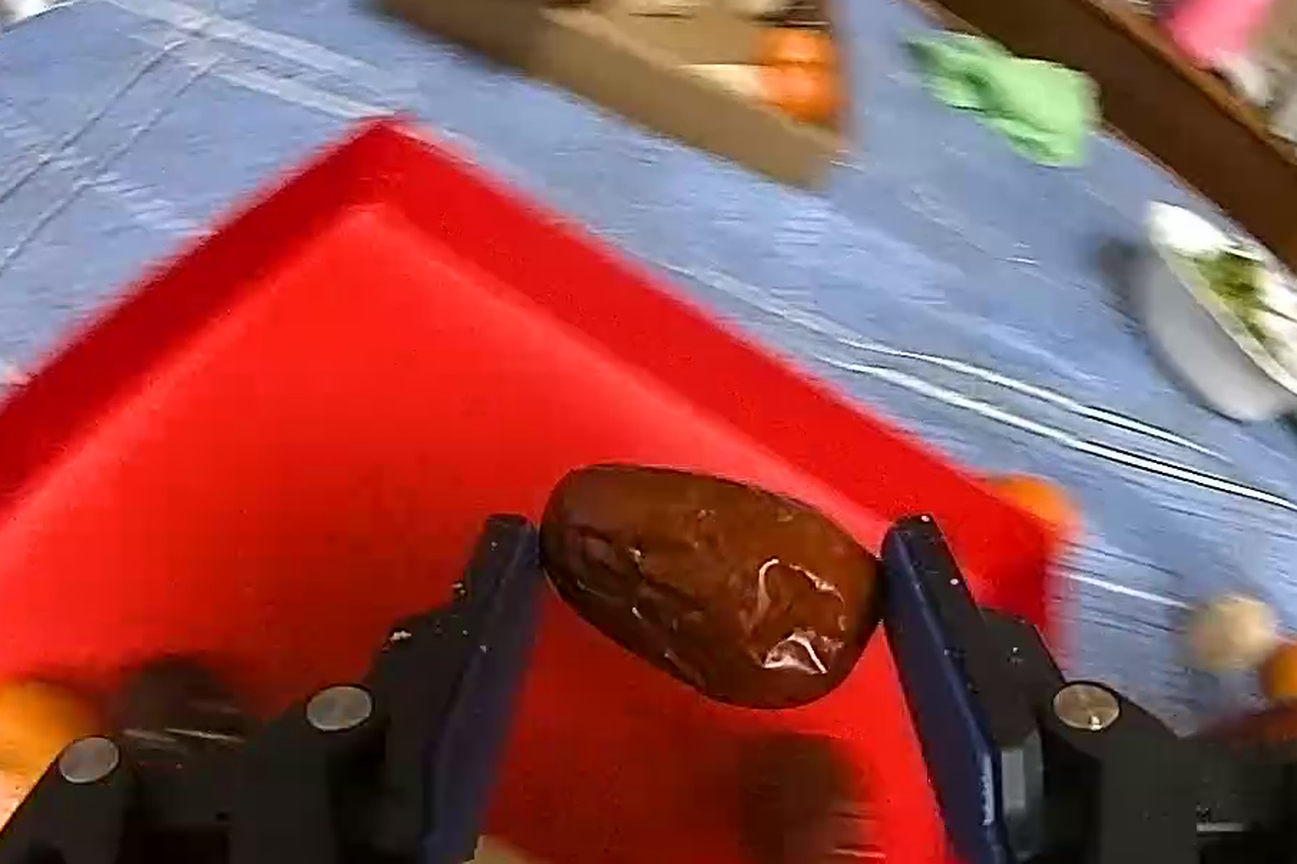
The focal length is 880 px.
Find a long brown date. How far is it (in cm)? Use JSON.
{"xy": [712, 585], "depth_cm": 10.8}
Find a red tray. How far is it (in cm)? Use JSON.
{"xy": [373, 260], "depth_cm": 23.5}
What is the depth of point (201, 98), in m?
0.241
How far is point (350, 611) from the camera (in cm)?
16.6
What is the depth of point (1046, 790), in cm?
7.2
